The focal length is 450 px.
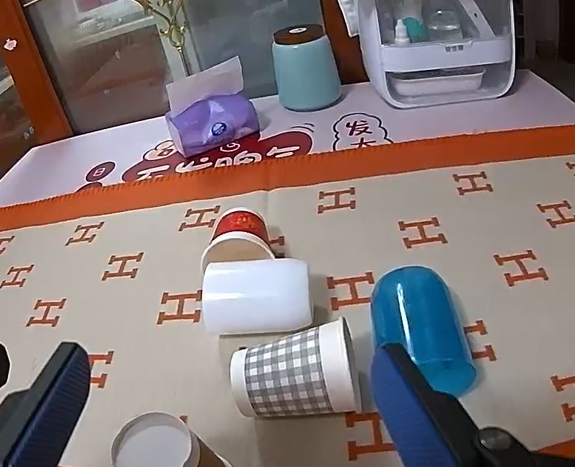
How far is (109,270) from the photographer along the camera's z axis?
495mm

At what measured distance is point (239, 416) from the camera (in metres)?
0.33

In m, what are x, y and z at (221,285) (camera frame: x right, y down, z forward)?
(-0.055, 0.044, 0.369)

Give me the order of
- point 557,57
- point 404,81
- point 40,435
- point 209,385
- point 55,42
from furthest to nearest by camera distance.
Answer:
point 557,57
point 55,42
point 404,81
point 209,385
point 40,435

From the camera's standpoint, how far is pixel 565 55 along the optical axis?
2.58 metres

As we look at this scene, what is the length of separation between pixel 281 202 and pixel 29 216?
0.43m

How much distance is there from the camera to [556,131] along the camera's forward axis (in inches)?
22.36

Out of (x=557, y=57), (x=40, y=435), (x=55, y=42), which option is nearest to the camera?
(x=40, y=435)

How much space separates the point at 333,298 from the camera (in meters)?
0.41

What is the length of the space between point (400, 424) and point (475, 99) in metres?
0.70

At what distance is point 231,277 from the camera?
0.37 m

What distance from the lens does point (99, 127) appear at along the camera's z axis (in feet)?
2.99

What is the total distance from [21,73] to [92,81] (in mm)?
168

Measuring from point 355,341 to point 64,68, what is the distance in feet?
2.73

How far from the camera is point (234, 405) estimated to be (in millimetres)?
335

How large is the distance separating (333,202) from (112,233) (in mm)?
291

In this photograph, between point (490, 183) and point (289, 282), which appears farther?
point (490, 183)

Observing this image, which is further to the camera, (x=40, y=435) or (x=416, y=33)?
(x=416, y=33)

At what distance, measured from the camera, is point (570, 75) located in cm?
238.6

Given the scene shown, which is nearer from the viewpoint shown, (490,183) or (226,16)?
(490,183)

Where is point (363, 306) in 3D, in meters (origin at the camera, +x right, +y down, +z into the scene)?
(0.071, 0.066, 0.396)

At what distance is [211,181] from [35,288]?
282 millimetres

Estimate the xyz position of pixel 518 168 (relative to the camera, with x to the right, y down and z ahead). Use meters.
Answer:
(0.303, -0.082, 0.515)
